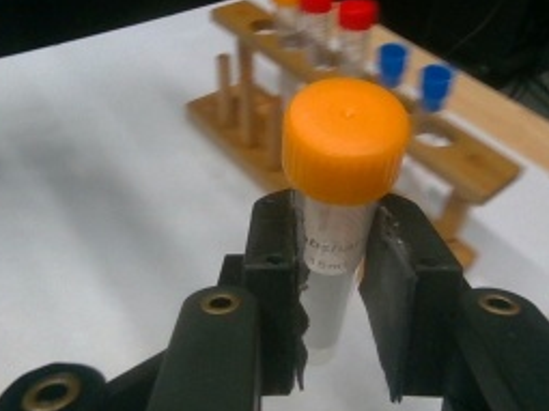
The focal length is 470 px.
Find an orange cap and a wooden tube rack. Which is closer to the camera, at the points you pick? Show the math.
Orange cap: at (345, 123), depth: about 6.2 cm
Wooden tube rack: at (474, 168), depth: about 23.2 cm
Depths: 6.2 < 23.2
Closer: orange cap
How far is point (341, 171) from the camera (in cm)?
6.1
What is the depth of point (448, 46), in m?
1.486
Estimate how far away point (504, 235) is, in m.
0.317
